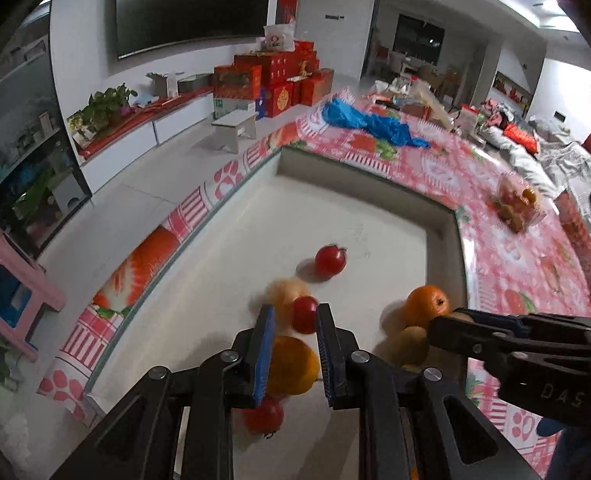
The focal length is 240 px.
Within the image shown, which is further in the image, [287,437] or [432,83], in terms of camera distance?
[432,83]

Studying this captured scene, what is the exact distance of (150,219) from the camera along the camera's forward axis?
96.6 centimetres

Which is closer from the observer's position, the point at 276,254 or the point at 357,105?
the point at 276,254

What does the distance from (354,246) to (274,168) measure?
0.124 meters

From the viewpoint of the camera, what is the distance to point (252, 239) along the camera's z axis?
0.203 metres

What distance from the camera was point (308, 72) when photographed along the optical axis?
86.93 inches

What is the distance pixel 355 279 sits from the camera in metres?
0.186

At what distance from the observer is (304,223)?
0.221 meters

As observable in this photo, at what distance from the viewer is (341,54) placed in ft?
10.859

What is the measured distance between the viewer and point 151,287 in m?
0.129

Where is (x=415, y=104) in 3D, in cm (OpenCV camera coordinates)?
(42.9, -49.2, 68.0)

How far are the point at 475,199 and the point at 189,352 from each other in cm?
43.8

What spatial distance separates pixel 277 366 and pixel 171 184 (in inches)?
50.35

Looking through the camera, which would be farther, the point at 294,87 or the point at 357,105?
the point at 294,87

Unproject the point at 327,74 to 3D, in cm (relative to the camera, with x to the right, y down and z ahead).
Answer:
(36.9, -192.2, 226.4)

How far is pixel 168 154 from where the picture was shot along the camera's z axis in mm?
1331

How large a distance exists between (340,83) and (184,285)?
12.841 feet
